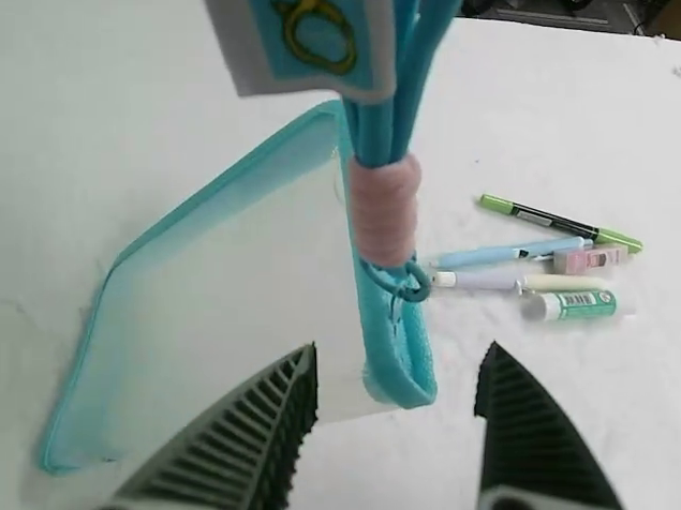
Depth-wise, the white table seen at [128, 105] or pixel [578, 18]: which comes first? white table seen at [128, 105]
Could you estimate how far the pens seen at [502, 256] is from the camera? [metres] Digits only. 0.366
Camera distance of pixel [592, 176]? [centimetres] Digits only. 42.6
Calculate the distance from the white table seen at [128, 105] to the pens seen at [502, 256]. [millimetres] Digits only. 315
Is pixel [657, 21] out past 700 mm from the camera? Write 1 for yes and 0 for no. 1
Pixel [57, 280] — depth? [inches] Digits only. 12.2
